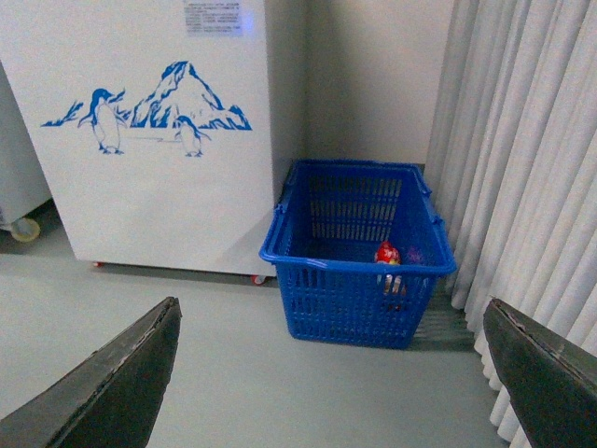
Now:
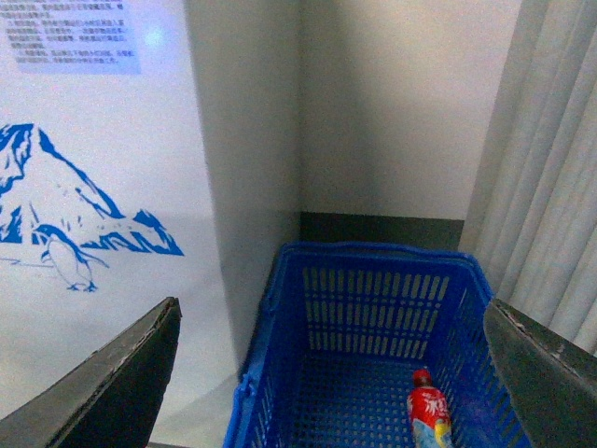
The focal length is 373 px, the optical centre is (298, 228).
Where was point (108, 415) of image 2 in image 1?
on the gripper
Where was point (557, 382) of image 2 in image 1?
on the gripper
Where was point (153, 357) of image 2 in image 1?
on the gripper
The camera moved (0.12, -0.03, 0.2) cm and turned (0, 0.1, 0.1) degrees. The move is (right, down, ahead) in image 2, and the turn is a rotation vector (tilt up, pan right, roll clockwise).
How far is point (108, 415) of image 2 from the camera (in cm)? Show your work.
Match in image 1: it moves with the camera, so can't triangulate
Estimated depth: about 7.0 cm
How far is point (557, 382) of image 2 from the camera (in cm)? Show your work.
Match in image 1: it moves with the camera, so can't triangulate
Estimated depth: about 7.5 cm
